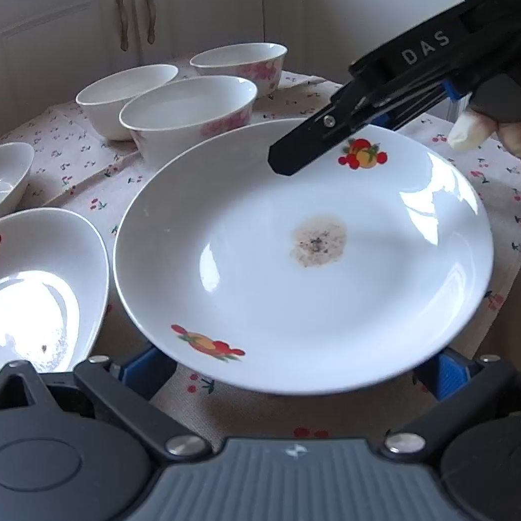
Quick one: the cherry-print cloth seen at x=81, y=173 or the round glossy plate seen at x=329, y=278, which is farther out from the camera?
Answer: the cherry-print cloth
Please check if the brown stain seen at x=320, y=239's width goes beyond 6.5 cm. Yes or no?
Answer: no
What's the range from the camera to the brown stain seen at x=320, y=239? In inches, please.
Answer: 7.7 in
